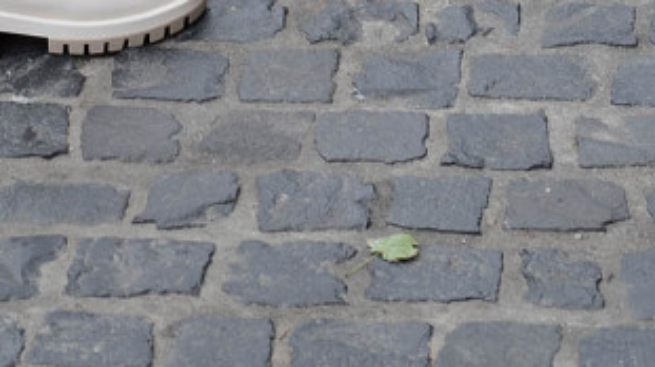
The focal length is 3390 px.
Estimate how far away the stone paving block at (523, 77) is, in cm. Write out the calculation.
Edges: (469, 78), (590, 78)
Actual span ≈ 15.5 cm
Span in the image = 590 - 469 = 121 px
Distance from the camera = focal length × actual span / span in the image = 3390 × 15.5 / 121 = 434.3 cm
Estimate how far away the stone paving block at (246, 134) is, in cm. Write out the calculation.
Edges: (197, 137), (309, 137)
Actual span ≈ 13.9 cm
Span in the image = 309 - 197 = 112 px
Distance from the camera = focal length × actual span / span in the image = 3390 × 13.9 / 112 = 420.7 cm
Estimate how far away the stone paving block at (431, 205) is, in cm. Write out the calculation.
Edges: (390, 199), (486, 205)
Actual span ≈ 11.4 cm
Span in the image = √((486 - 390)² + (205 - 199)²) = 96 px
Distance from the camera = focal length × actual span / span in the image = 3390 × 11.4 / 96 = 402.6 cm
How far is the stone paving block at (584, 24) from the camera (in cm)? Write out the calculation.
Edges: (544, 25), (635, 24)
Actual span ≈ 12.1 cm
Span in the image = √((635 - 544)² + (25 - 24)²) = 91 px
Distance from the camera = focal length × actual span / span in the image = 3390 × 12.1 / 91 = 450.8 cm
